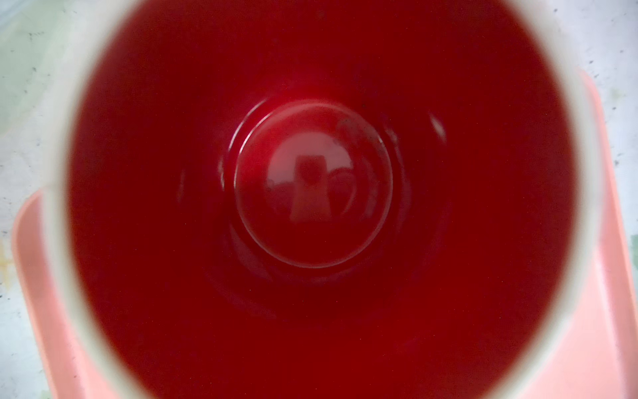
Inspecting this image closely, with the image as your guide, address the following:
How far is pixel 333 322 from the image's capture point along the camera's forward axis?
0.081 meters

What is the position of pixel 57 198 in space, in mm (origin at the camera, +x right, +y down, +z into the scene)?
(-68, 1, 60)

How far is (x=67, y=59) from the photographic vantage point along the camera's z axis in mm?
146

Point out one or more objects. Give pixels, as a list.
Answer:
- red-lined mug (311, 207)

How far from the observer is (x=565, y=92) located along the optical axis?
0.062m

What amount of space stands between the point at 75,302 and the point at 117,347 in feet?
0.048

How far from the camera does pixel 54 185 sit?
6.1 cm

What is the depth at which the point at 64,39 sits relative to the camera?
146 mm

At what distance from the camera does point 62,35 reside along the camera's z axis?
146mm

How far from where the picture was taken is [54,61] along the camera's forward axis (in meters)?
0.146

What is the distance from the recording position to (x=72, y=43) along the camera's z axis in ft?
0.480

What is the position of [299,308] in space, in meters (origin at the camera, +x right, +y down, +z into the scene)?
(-0.005, 0.042, 0.088)
